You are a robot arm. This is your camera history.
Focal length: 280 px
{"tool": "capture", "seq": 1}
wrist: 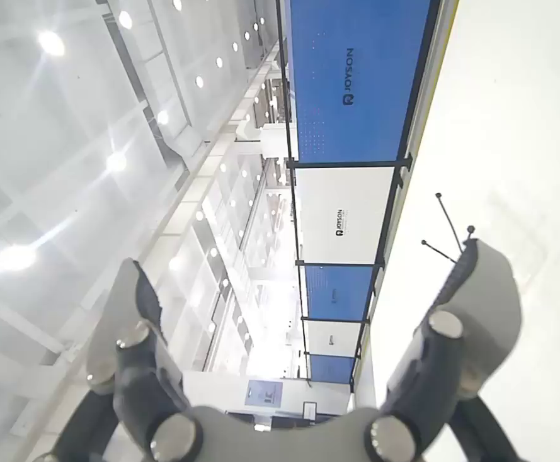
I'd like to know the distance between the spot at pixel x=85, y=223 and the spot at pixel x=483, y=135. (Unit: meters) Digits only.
3.8
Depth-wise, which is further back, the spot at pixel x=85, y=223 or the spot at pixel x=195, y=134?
spot at pixel x=195, y=134
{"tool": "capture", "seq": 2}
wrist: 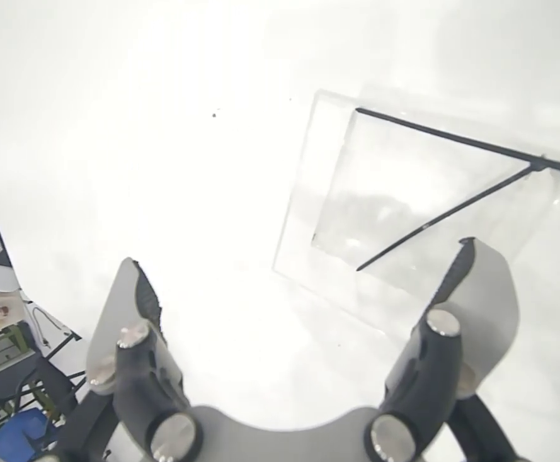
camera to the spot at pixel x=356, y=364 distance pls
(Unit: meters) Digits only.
0.2
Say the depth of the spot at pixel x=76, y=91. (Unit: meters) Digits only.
0.3
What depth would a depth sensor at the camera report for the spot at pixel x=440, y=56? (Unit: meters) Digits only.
0.1
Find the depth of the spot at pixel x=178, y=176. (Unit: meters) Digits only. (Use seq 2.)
0.2
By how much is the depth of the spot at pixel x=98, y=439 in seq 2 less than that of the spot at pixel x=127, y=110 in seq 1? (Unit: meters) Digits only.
3.5
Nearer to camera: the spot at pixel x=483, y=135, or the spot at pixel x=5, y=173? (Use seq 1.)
spot at pixel x=483, y=135
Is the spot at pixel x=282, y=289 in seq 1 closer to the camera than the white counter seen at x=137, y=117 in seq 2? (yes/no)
No
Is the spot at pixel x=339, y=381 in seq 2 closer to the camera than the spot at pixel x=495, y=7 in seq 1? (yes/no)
Yes
